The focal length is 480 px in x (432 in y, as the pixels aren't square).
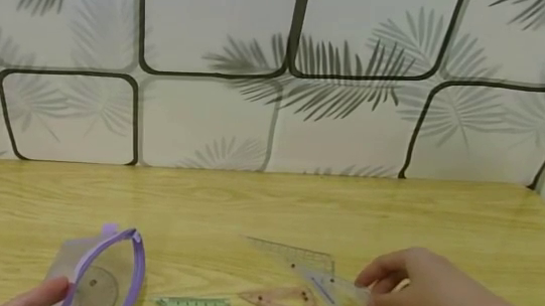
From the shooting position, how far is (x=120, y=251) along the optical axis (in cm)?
56.2

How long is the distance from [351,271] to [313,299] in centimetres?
6.9

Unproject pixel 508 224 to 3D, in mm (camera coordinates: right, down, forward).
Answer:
(300, 99, 769)

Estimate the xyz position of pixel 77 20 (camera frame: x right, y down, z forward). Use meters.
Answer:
(-0.233, -0.178, 0.541)

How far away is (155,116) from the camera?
65.8 cm

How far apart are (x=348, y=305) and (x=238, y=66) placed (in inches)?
12.86

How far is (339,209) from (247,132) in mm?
170

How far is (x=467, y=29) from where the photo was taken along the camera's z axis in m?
0.665

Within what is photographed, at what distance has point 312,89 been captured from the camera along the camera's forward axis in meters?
0.679

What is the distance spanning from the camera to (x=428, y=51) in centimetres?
67.0

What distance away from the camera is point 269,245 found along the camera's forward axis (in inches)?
25.26

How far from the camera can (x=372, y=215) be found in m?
0.731

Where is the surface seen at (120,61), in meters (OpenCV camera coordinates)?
(-0.191, -0.129, 0.590)

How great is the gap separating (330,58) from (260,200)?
236 millimetres

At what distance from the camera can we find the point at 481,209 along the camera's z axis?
0.784 meters

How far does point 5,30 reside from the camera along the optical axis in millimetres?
529
